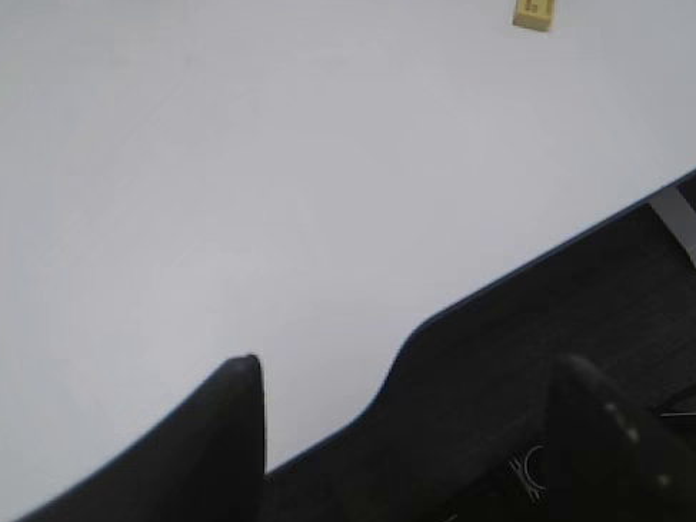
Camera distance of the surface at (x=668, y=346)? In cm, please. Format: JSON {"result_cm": 104.2}
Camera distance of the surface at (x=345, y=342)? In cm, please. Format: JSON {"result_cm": 33.7}
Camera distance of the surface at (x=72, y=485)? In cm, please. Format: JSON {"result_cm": 31.2}
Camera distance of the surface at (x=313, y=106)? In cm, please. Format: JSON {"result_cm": 38.6}
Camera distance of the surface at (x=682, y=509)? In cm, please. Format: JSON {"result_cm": 7.4}
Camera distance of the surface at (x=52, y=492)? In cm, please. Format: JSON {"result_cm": 31.1}
